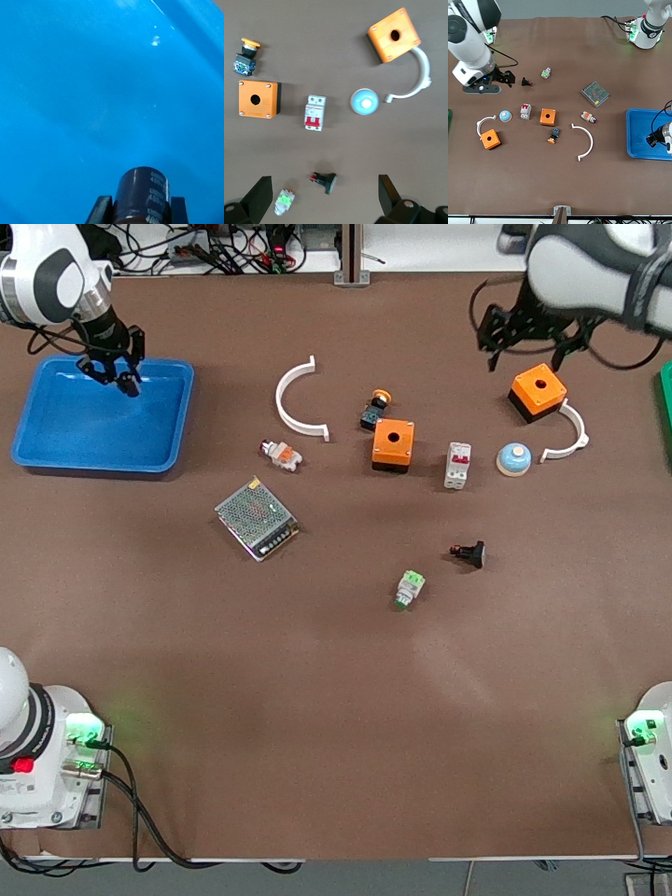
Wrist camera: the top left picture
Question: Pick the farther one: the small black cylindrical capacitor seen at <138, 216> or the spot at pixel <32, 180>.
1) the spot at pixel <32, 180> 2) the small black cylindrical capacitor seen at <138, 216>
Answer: 1

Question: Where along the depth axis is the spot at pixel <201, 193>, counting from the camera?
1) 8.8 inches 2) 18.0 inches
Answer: 1

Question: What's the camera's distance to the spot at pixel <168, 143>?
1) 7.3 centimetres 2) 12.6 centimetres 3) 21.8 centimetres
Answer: 3

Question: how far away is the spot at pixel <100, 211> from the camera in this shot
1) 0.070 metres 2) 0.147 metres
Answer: 2

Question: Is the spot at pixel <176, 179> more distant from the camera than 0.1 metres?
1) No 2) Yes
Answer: 2

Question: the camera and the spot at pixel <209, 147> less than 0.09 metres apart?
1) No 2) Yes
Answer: 1

